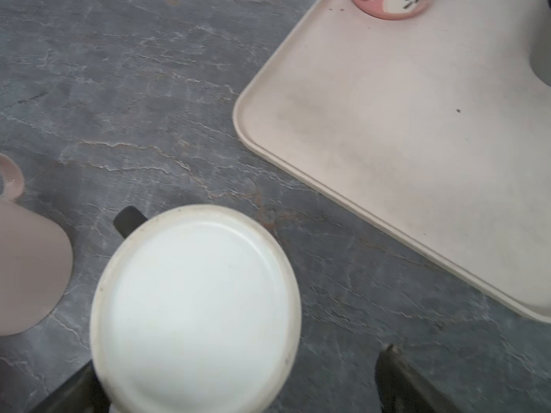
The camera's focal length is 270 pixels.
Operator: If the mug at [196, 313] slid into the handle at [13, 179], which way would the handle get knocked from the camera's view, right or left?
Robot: Left
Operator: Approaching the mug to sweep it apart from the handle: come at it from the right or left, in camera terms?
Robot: Left
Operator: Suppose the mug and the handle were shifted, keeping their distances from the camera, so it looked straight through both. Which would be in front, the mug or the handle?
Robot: The mug
